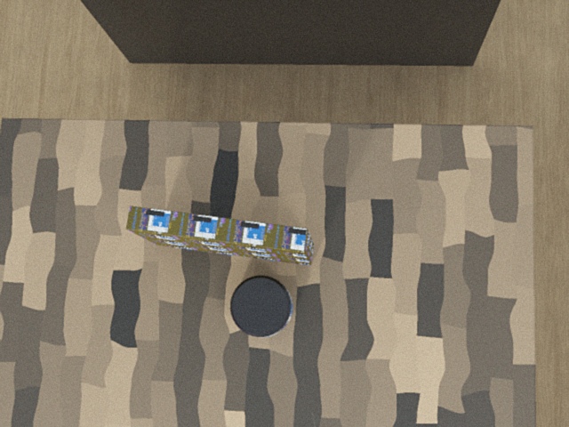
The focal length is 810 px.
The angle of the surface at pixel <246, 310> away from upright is 90°.
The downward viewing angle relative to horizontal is 80°.
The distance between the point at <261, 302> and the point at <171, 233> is 0.182 m.
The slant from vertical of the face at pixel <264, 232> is 90°.
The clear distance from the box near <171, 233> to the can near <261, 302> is 0.025 m.
